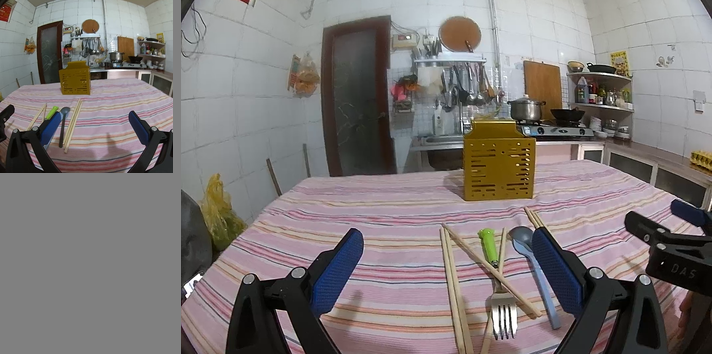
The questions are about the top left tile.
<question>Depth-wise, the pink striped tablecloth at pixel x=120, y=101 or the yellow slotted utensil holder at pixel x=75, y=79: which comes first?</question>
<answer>That would be the pink striped tablecloth.</answer>
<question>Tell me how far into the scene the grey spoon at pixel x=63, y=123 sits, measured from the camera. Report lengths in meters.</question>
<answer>Estimated at 0.218m.</answer>
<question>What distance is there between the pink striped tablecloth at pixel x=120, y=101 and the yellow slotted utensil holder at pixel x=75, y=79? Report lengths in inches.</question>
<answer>~9.0in</answer>
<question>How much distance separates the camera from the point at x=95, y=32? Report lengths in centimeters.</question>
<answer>About 143.8cm from the camera.</answer>
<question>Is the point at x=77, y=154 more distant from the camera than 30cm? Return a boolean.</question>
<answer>False</answer>
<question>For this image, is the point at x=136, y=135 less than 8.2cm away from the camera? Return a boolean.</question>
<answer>False</answer>
